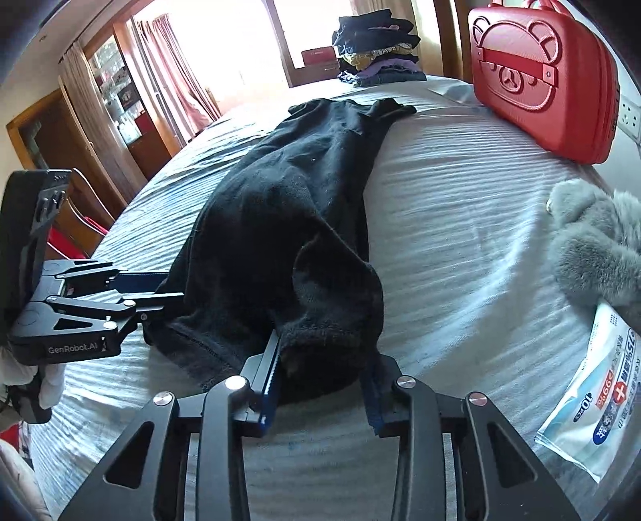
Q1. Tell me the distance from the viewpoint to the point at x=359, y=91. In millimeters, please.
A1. The camera is 534 mm from the point at x=359, y=91.

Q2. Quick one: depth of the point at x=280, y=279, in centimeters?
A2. Approximately 14 cm.

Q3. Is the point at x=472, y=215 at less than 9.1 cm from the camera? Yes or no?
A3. no

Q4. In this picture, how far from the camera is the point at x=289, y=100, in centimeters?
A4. Approximately 64 cm.

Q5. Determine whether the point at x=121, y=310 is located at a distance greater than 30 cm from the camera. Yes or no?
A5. no

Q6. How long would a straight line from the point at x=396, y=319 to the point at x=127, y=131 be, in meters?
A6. The distance is about 3.61 m.

